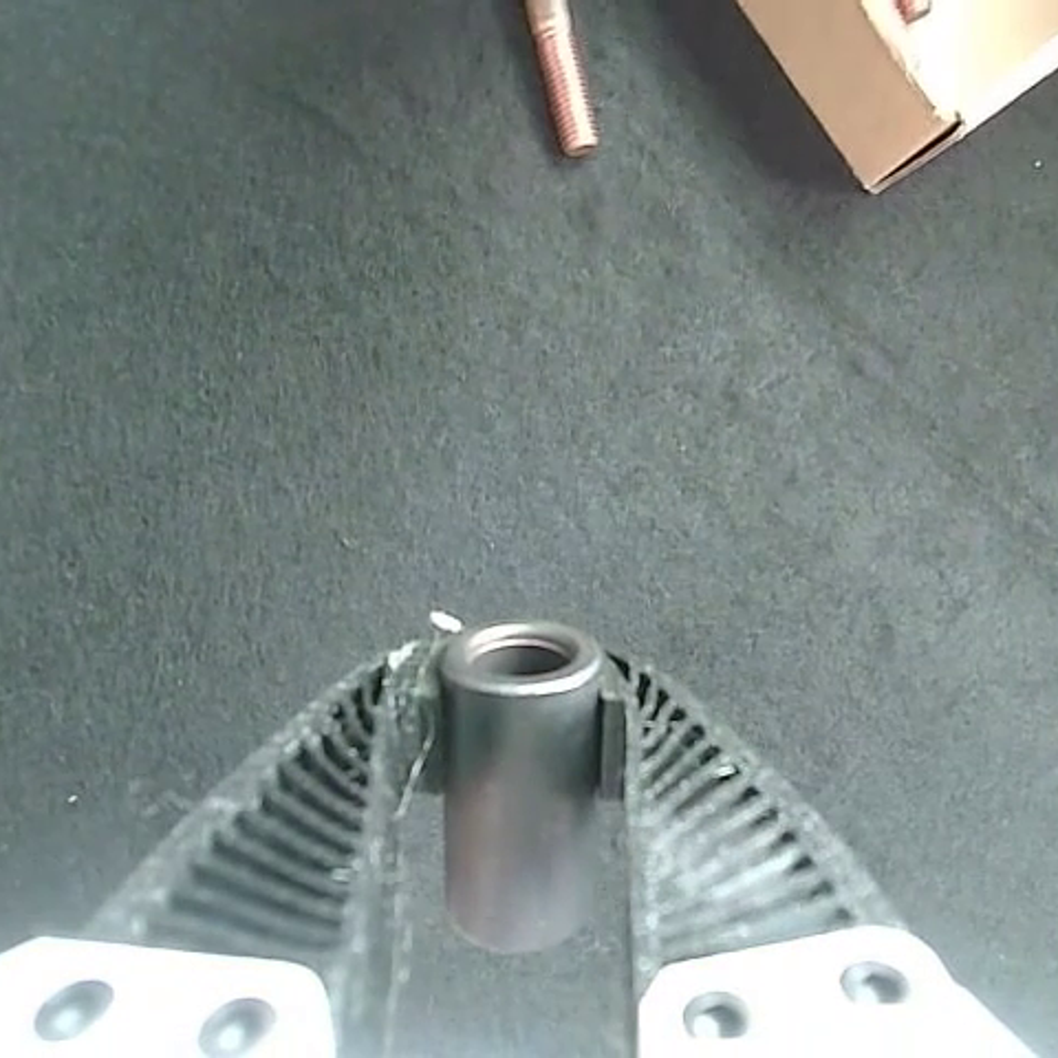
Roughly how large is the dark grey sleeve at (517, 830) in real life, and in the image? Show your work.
Physical size ≈ 4.2 cm
Endpoints: (515, 953), (521, 625)
Apparent size = √((521 - 515)² + (953 - 625)²) = 328 px
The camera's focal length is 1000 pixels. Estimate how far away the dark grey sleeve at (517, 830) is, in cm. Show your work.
Distance from the camera = focal length · physical size / apparent size = 1000 · 4.2 / 328 = 12.8 cm
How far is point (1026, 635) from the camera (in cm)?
27.5
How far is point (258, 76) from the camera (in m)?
0.24
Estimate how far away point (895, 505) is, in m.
0.27
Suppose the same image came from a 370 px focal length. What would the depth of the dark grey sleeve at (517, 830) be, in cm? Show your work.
Distance from the camera = focal length · physical size / apparent size = 370 · 4.2 / 328 = 4.7 cm
